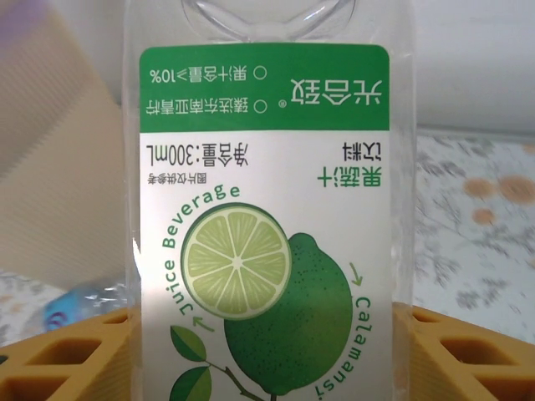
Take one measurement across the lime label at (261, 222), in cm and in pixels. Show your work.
True span: about 5.0 cm
Opposite edges: (141, 224), (390, 221)
Apparent span = sqrt((390 - 141)^2 + (224 - 221)^2) = 249 px
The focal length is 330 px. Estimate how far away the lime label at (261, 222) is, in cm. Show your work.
Distance from the camera = focal length * true span / apparent span = 330 * 5.0 / 249 = 6.6 cm
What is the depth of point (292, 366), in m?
0.064
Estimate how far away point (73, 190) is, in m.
0.322
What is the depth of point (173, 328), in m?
0.065
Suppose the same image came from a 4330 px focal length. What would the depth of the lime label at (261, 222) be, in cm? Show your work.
Distance from the camera = focal length * true span / apparent span = 4330 * 5.0 / 249 = 86.9 cm
